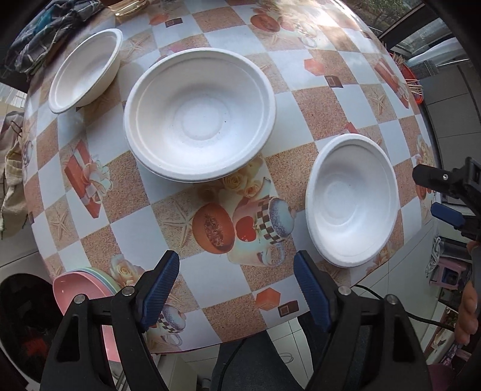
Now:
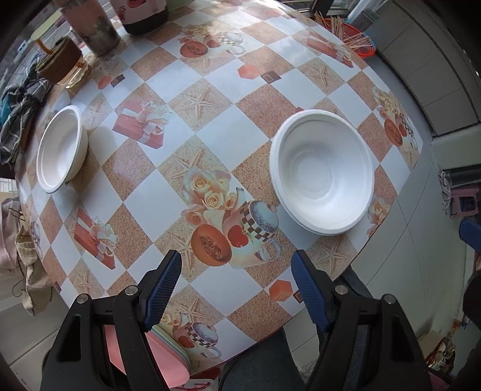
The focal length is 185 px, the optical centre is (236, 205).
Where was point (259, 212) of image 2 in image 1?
[278, 211]
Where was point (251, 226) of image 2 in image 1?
[264, 223]
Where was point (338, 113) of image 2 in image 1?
[382, 145]
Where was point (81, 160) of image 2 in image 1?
[102, 88]
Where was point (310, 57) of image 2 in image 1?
[374, 81]
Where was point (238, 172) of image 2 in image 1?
[272, 161]
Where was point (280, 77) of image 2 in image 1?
[341, 86]
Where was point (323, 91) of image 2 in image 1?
[376, 118]
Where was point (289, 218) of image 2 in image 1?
[304, 229]
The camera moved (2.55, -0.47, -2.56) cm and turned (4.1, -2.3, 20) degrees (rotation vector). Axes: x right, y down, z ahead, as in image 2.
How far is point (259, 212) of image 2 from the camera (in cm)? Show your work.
Match in image 1: (278, 211)
Lens distortion: small
Corrected for the turn = (278, 211) rotated by (-4.1, 2.3, -20) degrees = (288, 208)
Parallax in x = 288 - 259 = 29 px
Pixels from centre = 288 - 236 = 52 px
Depth = (focal length × move right - pixels from centre × move ahead) / parallax = (185 × 2.55 - 52 × (-2.56)) / 29 = (471.75 - (-133.12)) / 29 = 604.87 / 29 = 20.9 cm
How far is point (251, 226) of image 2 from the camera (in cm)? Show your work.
Match in image 1: (264, 223)
Lens distortion: small
Corrected for the turn = (264, 223) rotated by (-4.1, 2.3, -20) degrees = (279, 224)
Parallax in x = 279 - 251 = 28 px
Pixels from centre = 279 - 236 = 43 px
Depth = (focal length × move right - pixels from centre × move ahead) / parallax = (185 × 2.55 - 43 × (-2.56)) / 28 = (471.75 - (-110.08)) / 28 = 581.83 / 28 = 20.8 cm
